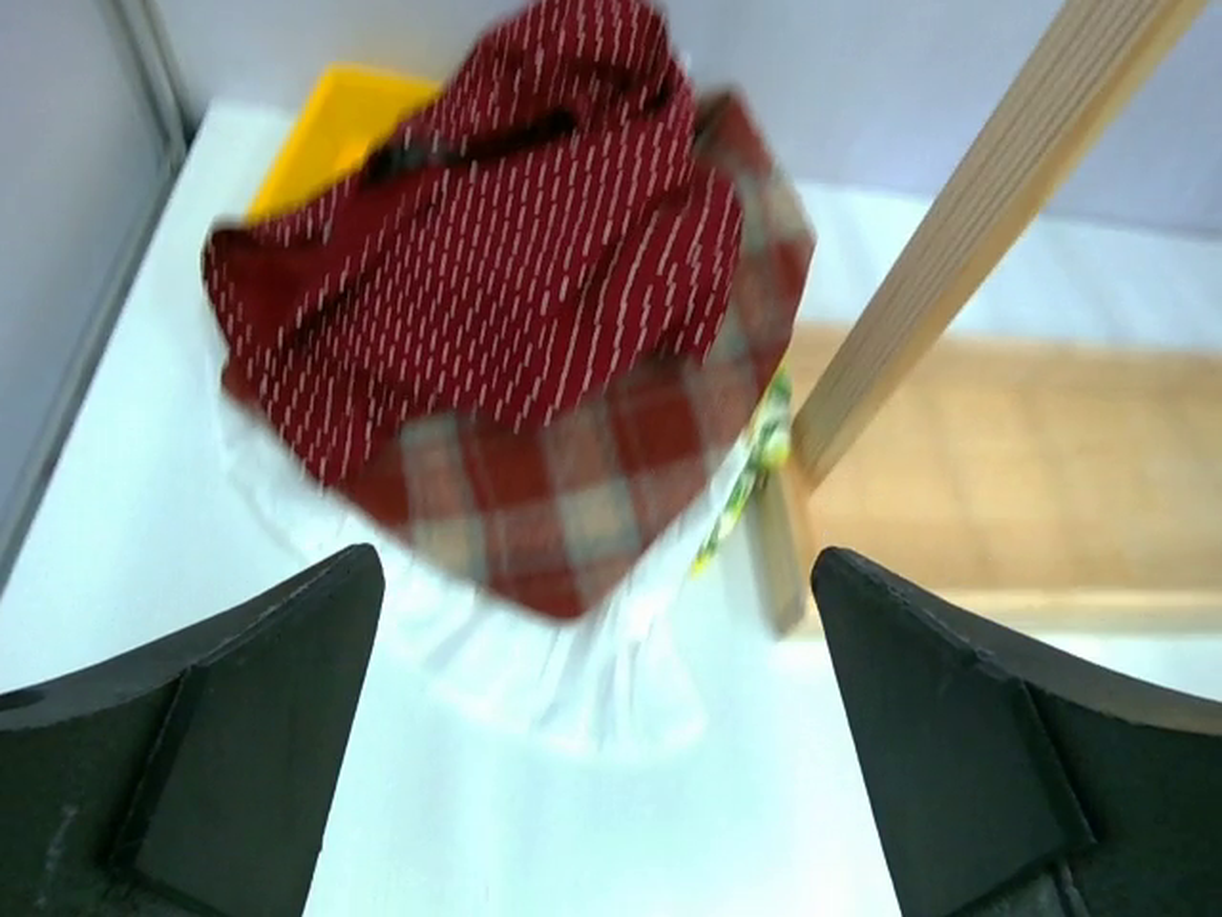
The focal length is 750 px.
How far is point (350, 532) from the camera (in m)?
0.463
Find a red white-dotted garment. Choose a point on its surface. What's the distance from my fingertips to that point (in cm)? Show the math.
Where the fingertips would meet: at (604, 562), depth: about 14.9 cm
Red white-dotted garment: at (554, 243), depth: about 39.1 cm
Ahead = object depth - fingertip depth = 39.1 - 14.9 = 24.2 cm
Right of the fingertips: about -2.9 cm
Down from the fingertips: about -13.6 cm
Total distance = sqrt(ahead^2 + right^2 + down^2) = sqrt(24.2^2 + (-2.9)^2 + (-13.6)^2) = 27.9 cm
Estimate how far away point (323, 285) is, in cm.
44.4
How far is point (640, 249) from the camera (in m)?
0.394
